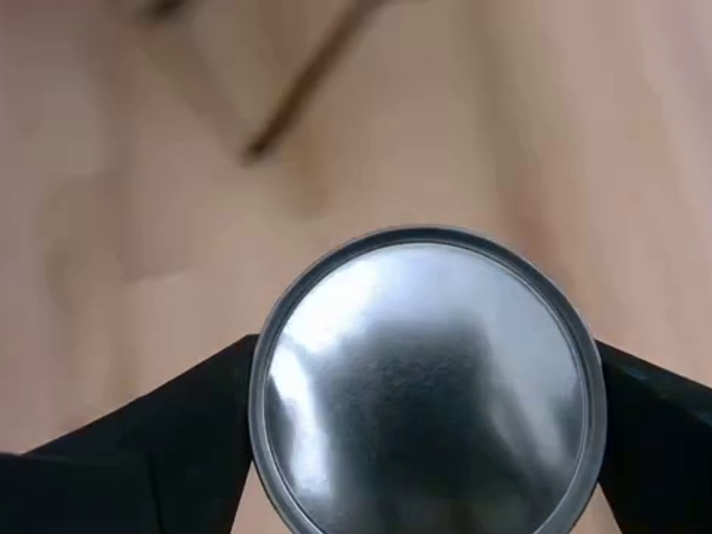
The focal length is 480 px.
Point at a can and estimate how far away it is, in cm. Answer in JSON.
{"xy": [427, 410], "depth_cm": 8.5}
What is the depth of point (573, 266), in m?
0.30
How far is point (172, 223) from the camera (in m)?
0.31
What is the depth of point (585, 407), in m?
0.08
